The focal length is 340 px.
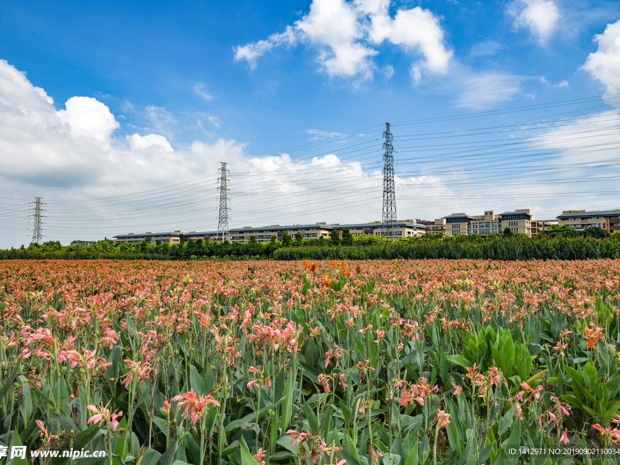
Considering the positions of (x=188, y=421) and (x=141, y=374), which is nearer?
(x=141, y=374)

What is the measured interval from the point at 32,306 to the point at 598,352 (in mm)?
5157

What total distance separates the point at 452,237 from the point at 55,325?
32.7m

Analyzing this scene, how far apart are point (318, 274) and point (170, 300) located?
362cm

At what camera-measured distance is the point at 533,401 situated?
158 cm

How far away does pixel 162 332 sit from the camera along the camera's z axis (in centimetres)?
225

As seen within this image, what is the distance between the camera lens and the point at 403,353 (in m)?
2.67

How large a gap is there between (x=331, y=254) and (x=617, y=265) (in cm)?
1462

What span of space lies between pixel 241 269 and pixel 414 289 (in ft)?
13.3

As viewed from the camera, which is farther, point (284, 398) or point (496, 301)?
point (496, 301)

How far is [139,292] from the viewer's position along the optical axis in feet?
10.4

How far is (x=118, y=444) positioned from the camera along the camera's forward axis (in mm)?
1376

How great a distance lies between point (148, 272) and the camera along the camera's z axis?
7.03 meters

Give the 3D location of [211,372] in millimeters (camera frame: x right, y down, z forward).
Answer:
(-527, 756, 1835)

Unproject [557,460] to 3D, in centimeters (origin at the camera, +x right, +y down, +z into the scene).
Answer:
(108, 100, 150)

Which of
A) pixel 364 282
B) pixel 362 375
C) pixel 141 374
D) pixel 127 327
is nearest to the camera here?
pixel 141 374

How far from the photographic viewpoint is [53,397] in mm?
1600

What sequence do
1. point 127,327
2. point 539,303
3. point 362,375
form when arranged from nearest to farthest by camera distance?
point 362,375 → point 127,327 → point 539,303

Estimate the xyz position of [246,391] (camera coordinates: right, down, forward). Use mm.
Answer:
(-384, 959, 2050)

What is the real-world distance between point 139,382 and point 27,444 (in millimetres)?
478

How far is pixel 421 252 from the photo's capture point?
18805 mm

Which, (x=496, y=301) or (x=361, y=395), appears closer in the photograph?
(x=361, y=395)

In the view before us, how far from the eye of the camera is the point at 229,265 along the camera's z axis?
30.7 feet
